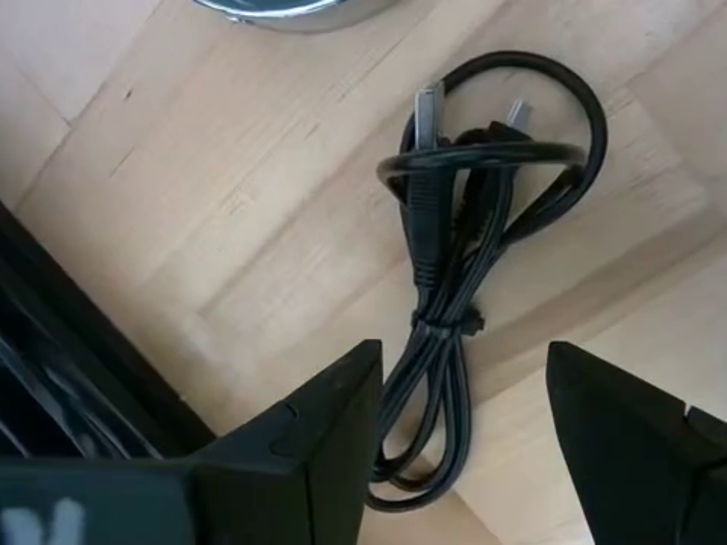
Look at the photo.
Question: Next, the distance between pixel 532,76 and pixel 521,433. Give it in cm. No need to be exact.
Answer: Straight line: 9 centimeters.

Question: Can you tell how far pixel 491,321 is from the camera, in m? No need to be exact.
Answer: 0.13 meters or so.

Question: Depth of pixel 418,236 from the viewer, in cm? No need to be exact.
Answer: Maybe 11 centimeters.

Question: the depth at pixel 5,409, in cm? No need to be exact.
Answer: Somewhere near 15 centimeters.

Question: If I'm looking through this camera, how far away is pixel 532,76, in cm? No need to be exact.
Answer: I'd say 11 centimeters.

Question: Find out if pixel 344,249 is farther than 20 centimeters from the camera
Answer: no

